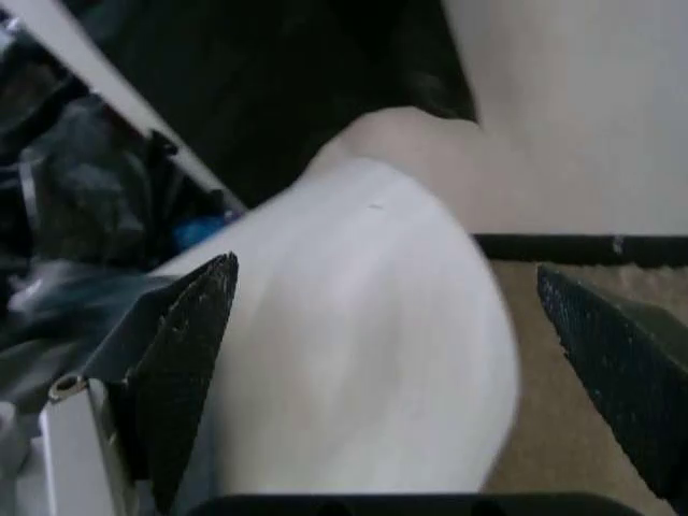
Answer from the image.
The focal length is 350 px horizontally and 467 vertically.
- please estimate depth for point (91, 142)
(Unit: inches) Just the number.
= 27
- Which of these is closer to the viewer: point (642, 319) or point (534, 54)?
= point (642, 319)
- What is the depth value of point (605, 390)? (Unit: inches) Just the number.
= 3
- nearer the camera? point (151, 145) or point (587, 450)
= point (587, 450)
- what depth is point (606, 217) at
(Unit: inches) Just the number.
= 17
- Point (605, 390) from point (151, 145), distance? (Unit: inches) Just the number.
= 33
